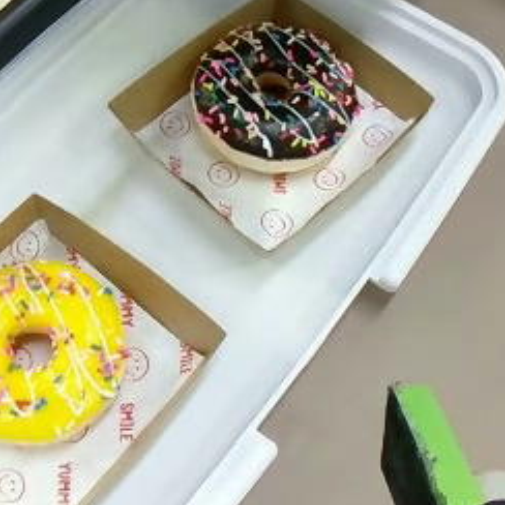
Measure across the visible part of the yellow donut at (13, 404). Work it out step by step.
Actual size ≈ 8.9 cm
Edge pixels: (32, 263), (32, 443)
Apparent size = 443 − 263 = 180 px
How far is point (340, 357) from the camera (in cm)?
37.5
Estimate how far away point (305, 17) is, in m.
0.457
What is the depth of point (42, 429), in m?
0.334
